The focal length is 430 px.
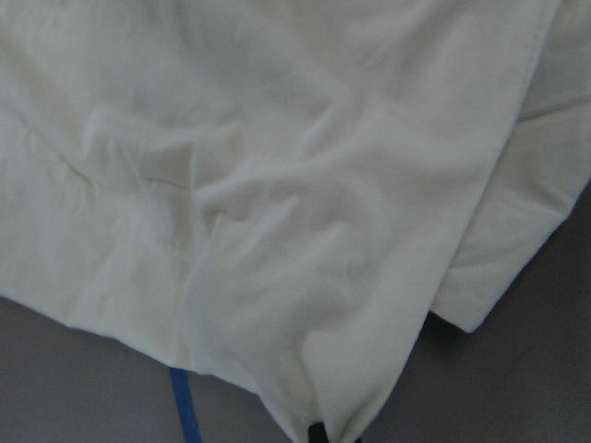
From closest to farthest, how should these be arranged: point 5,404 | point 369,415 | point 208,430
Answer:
point 369,415 < point 208,430 < point 5,404

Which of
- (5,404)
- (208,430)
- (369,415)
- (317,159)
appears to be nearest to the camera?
(369,415)

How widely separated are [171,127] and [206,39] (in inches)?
1.70

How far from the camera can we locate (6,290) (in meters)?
0.234

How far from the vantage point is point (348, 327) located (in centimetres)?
16.2

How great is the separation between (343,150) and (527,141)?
0.071m

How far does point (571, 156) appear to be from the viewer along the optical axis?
6.36 inches

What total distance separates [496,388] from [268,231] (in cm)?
11.6

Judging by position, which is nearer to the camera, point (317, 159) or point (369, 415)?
point (369, 415)

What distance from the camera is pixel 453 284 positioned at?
6.58 inches

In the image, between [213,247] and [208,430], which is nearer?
[213,247]

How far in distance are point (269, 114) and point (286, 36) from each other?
34 millimetres

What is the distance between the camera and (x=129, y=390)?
0.735ft

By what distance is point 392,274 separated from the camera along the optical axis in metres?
0.166

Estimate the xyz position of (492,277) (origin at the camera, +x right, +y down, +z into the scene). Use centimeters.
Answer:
(7.7, 2.2, 16.7)

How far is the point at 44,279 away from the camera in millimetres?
230

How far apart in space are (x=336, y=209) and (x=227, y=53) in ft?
0.283

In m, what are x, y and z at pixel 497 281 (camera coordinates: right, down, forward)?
(0.079, 0.024, 0.167)

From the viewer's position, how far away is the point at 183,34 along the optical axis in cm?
19.4

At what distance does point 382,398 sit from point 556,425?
0.258 feet

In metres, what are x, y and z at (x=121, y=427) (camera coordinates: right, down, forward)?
(-0.093, 0.110, 0.226)

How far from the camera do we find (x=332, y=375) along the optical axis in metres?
0.156
